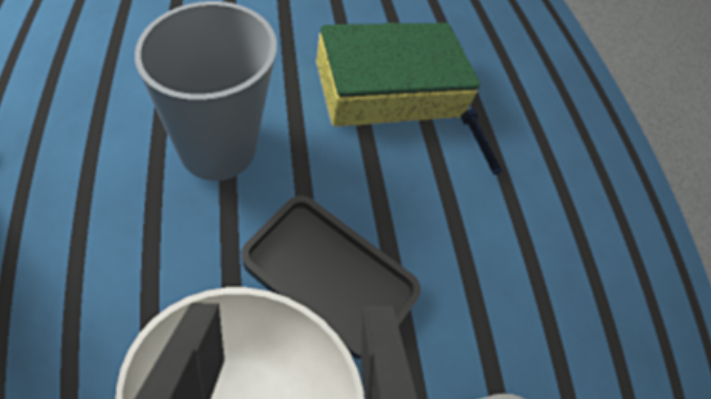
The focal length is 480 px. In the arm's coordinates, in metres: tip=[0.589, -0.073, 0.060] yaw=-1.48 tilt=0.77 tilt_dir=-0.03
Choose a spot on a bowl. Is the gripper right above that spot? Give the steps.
Bowl: pixel (261, 367)
Where the gripper would land if lowered straight down: (282, 381)
Offset right in the image ≈ -0.011 m
Offset up in the image ≈ 0.008 m
Image right, in the arm's axes = (cos(yaw), sin(yaw)) = (cos(-1.48), sin(-1.48)) = (0.091, -0.996)
Image up, in the arm's axes = (-sin(yaw), cos(yaw)) = (0.996, 0.091)
Move = offset right × image right + offset up × image up = -0.011 × (0.091, -0.996) + 0.008 × (0.996, 0.091) = (0.007, 0.012) m
Target = tip + move = (0.589, -0.073) + (0.007, 0.012) = (0.596, -0.061) m
Length of the move = √(0.007² + 0.012²) = 0.014 m
Lined up (within 0.02 m)? 0.014 < 0.02, so yes
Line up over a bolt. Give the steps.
Bolt: pixel (481, 140)
Where the gripper would land if lowered straight down: (282, 381)
Offset right in the image ≈ 0.137 m
Offset up in the image ≈ 0.169 m
Image right, in the arm's axes = (cos(yaw), sin(yaw)) = (cos(-1.48), sin(-1.48)) = (0.091, -0.996)
Image up, in the arm's axes = (-sin(yaw), cos(yaw)) = (0.996, 0.091)
Move = offset right × image right + offset up × image up = 0.137 × (0.091, -0.996) + 0.169 × (0.996, 0.091) = (0.181, -0.121) m
Target = tip + move = (0.589, -0.073) + (0.181, -0.121) = (0.770, -0.194) m
Length of the move = √(0.181² + (-0.121)²) = 0.218 m
Lined up to begin with (within 0.02 m)? 0.218 ≥ 0.02, so no
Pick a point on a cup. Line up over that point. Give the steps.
Cup: pixel (209, 65)
Where the gripper would land if lowered straight down: (282, 381)
Offset right in the image ≈ -0.058 m
Offset up in the image ≈ 0.181 m
Image right, in the arm's axes = (cos(yaw), sin(yaw)) = (cos(-1.48), sin(-1.48)) = (0.091, -0.996)
Image up, in the arm's axes = (-sin(yaw), cos(yaw)) = (0.996, 0.091)
Move = offset right × image right + offset up × image up = -0.058 × (0.091, -0.996) + 0.181 × (0.996, 0.091) = (0.175, 0.074) m
Target = tip + move = (0.589, -0.073) + (0.175, 0.074) = (0.764, 0.001) m
Length of the move = √(0.175² + 0.074²) = 0.190 m
Lined up to begin with (within 0.02 m)? 0.190 ≥ 0.02, so no
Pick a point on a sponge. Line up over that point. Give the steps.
Sponge: pixel (393, 72)
Where the gripper would land if lowered straight down: (282, 381)
Offset right in the image ≈ 0.065 m
Offset up in the image ≈ 0.199 m
Image right, in the arm's axes = (cos(yaw), sin(yaw)) = (cos(-1.48), sin(-1.48)) = (0.091, -0.996)
Image up, in the arm's axes = (-sin(yaw), cos(yaw)) = (0.996, 0.091)
Move = offset right × image right + offset up × image up = 0.065 × (0.091, -0.996) + 0.199 × (0.996, 0.091) = (0.204, -0.047) m
Target = tip + move = (0.589, -0.073) + (0.204, -0.047) = (0.793, -0.120) m
Length of the move = √(0.204² + (-0.047)²) = 0.209 m
Lined up to begin with (within 0.02 m)? 0.209 ≥ 0.02, so no
